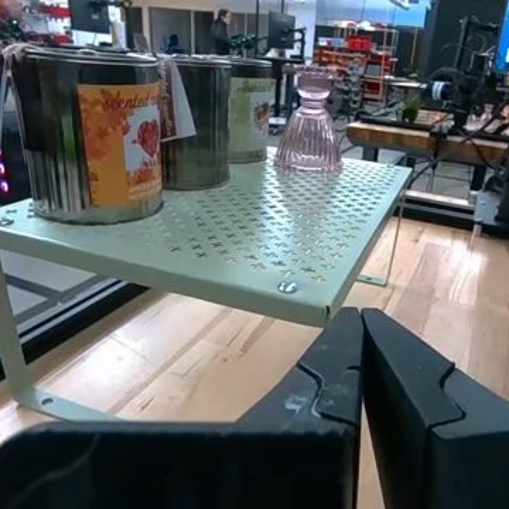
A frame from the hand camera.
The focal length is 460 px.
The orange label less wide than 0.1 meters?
Yes.
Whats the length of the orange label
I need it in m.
0.065 meters.
